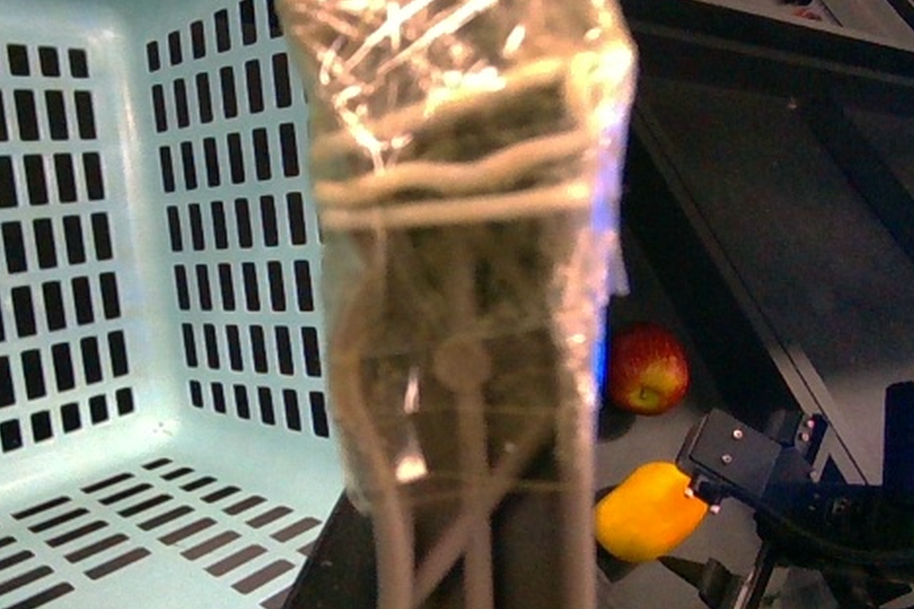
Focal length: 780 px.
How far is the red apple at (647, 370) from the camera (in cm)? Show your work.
Actual size ≈ 8.8 cm
Opposite edges: (647, 324), (647, 414)
Apparent size = 414 - 324 = 90 px
Distance = focal length * actual size / apparent size = 780 * 8.8 / 90 = 76.3 cm
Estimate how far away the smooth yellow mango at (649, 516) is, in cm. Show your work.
Actual size ≈ 5.8 cm
Opposite edges: (621, 484), (674, 545)
Apparent size = sqrt((674 - 621)^2 + (545 - 484)^2) = 81 px
Distance = focal length * actual size / apparent size = 780 * 5.8 / 81 = 55.9 cm
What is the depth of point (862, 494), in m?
0.444
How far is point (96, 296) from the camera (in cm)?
34.3
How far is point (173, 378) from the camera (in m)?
0.363
